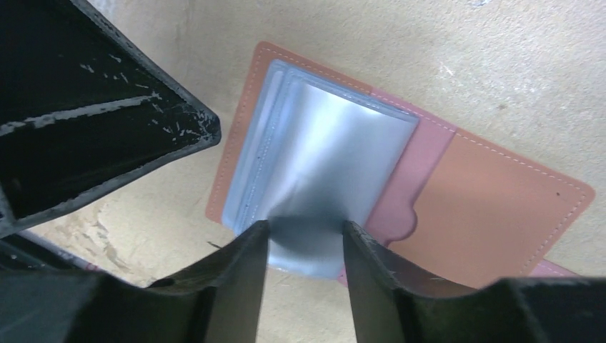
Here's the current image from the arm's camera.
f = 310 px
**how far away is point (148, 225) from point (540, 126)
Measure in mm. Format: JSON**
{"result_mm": 228}

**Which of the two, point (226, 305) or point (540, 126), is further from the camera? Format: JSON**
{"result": "point (540, 126)"}

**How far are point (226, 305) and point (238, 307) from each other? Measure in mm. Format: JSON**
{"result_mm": 12}

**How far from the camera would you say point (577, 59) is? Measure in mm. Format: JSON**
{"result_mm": 123}

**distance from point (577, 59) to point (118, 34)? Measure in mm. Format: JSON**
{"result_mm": 167}

